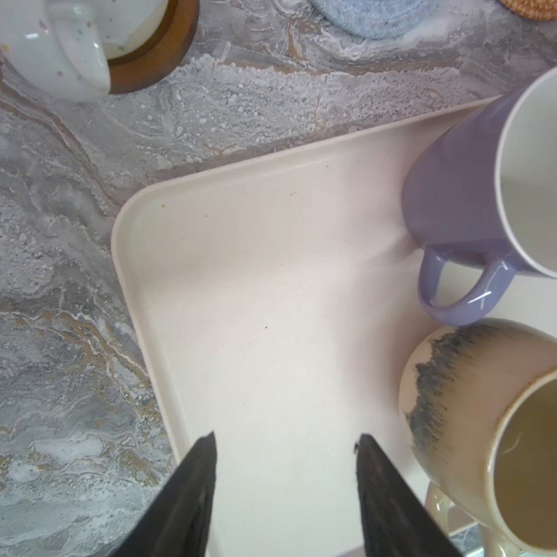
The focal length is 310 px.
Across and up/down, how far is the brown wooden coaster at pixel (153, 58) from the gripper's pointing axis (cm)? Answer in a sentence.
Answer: The sideways and vertical offset from the gripper's axis to the brown wooden coaster at pixel (153, 58) is 7.3 cm left and 11.0 cm up.
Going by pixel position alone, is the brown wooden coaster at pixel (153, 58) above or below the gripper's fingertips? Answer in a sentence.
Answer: The brown wooden coaster at pixel (153, 58) appears above the gripper's fingertips in the picture.
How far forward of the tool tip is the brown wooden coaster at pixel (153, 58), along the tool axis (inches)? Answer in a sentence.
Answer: The approach-axis offset between the TCP and the brown wooden coaster at pixel (153, 58) is 5.9 in.
